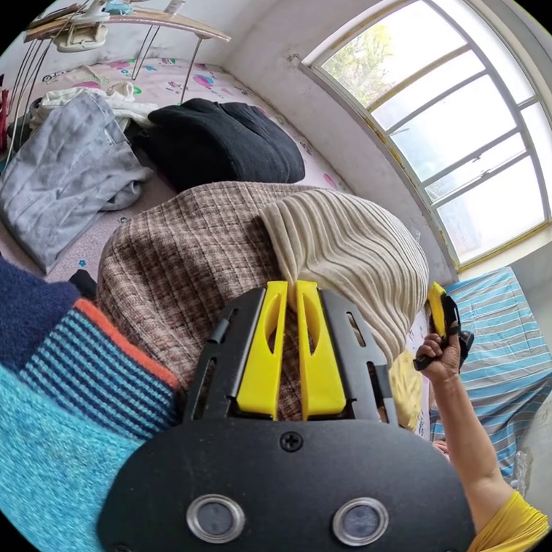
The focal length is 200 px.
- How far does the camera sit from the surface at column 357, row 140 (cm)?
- 159.8 cm
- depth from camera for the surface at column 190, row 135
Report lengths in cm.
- 48.6 cm
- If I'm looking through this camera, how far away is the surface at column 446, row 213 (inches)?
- 69.1 in
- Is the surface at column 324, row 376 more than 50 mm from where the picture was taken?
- Yes
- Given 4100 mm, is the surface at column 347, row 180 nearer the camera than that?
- Yes
